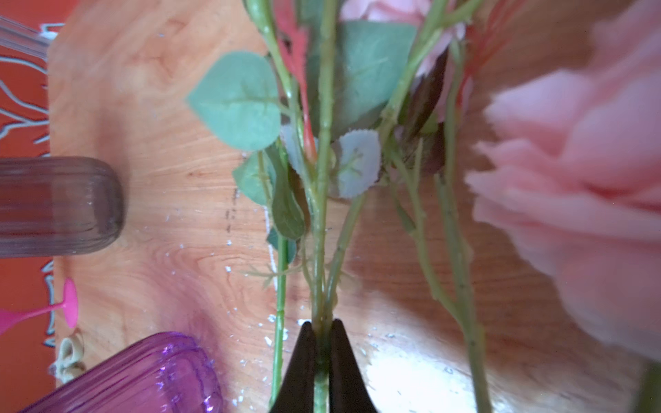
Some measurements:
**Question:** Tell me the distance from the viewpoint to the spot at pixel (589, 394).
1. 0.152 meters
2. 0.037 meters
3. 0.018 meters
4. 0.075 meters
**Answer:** 4

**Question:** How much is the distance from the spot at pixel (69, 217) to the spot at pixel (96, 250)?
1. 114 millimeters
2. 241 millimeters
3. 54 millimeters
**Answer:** 3

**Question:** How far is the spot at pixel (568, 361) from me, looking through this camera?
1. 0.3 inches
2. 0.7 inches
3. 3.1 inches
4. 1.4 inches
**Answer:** 3

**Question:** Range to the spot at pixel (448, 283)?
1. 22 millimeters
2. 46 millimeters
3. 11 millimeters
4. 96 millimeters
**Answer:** 4

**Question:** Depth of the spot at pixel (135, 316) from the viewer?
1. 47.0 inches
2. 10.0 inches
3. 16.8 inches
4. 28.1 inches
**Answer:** 2

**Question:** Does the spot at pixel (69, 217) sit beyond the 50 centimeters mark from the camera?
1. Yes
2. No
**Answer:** 2

